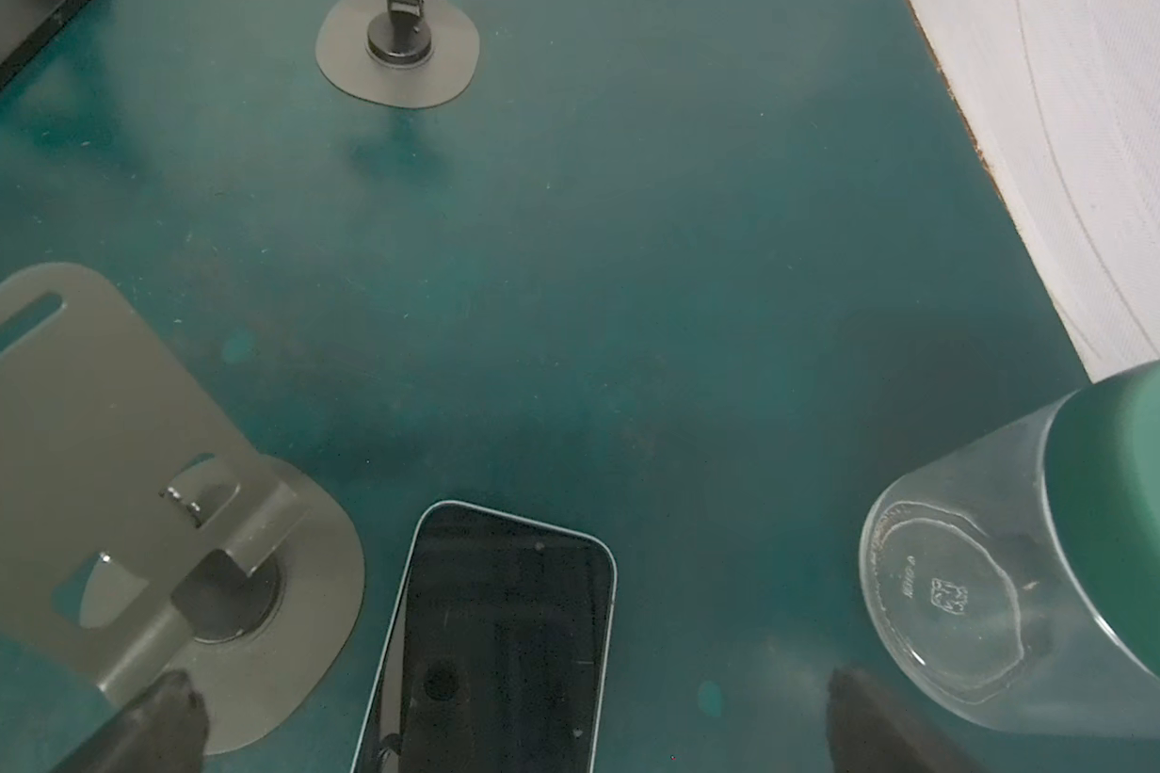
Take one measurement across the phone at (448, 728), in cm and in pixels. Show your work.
Physical span: about 7.1 cm
Opposite edges: (371, 710), (591, 763)
Span in the image = sqrt((591 - 371)^2 + (763 - 710)^2) = 226 px
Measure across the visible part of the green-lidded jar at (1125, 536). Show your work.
Physical span: about 9.1 cm
Opposite edges: (1125, 372), (1125, 734)
Span in the image = 734 - 372 = 362 px
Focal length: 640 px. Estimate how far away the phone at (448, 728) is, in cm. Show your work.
Distance = focal length * physical span / span in the image = 640 * 7.1 / 226 = 20.1 cm
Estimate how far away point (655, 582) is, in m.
0.231
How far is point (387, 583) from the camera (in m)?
0.219
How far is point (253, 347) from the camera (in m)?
0.251
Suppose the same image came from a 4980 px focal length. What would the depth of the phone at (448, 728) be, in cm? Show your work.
Distance = focal length * physical span / span in the image = 4980 * 7.1 / 226 = 156.5 cm
